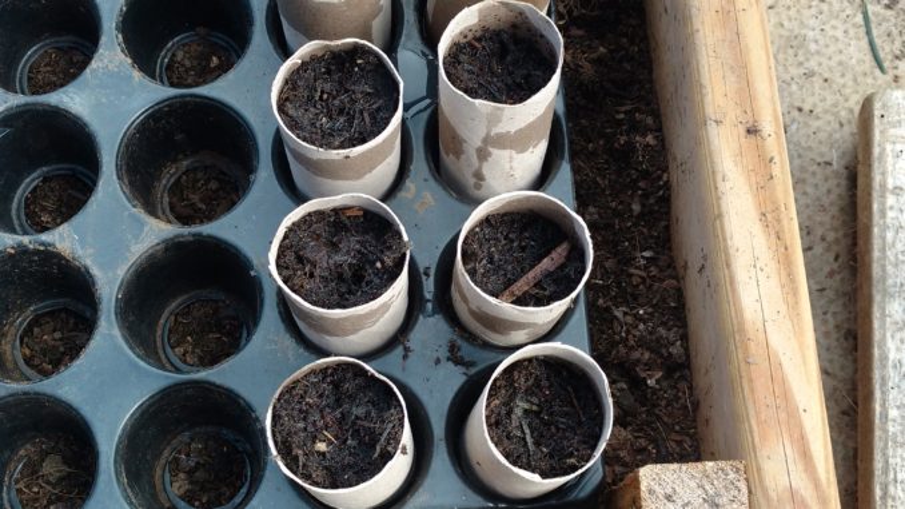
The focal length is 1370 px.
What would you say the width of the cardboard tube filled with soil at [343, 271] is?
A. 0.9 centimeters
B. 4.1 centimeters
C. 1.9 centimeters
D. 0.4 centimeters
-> B. 4.1 centimeters
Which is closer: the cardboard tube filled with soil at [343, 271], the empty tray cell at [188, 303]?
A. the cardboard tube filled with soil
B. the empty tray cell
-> A. the cardboard tube filled with soil
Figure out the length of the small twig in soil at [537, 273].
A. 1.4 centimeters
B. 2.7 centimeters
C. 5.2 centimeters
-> B. 2.7 centimeters
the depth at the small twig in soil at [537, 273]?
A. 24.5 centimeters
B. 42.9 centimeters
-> B. 42.9 centimeters
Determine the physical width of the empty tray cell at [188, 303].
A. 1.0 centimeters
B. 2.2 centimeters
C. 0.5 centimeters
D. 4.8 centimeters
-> D. 4.8 centimeters
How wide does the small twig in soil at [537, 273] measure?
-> 0.5 centimeters
